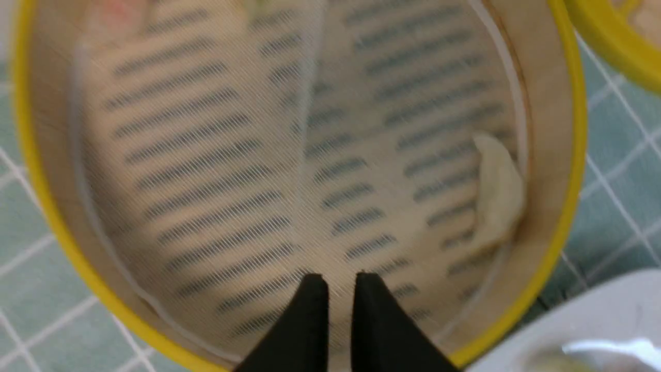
Q: For this image, determine the depth of the pale dumpling located at (496, 191).
A: 9.7 in
Q: Tell me how far it is between the pale dumpling located at (496, 191) and point (177, 188).
A: 6.4 in
Q: how far point (44, 335) from point (24, 87)
A: 5.4 in
Q: Depth reading at point (24, 87)?
A: 7.9 in
Q: How distant is point (409, 169) from point (265, 299)?
A: 3.9 in
Q: Estimate the camera's range to point (562, 307).
A: 10.0 in
Q: Guess how far point (265, 299) is from the lens.
A: 9.1 in
